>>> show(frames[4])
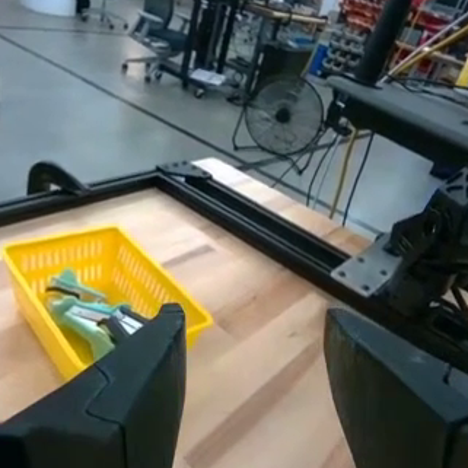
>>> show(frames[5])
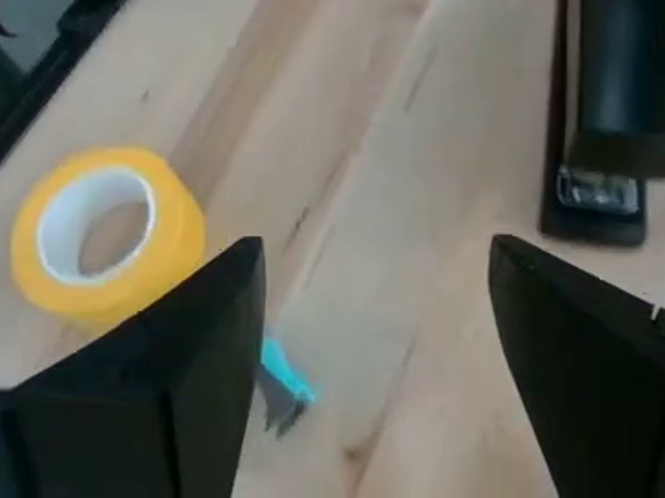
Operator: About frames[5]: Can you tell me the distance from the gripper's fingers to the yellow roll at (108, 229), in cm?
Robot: Something like 15.2 centimetres.
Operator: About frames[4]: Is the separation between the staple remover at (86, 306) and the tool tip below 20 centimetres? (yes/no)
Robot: no
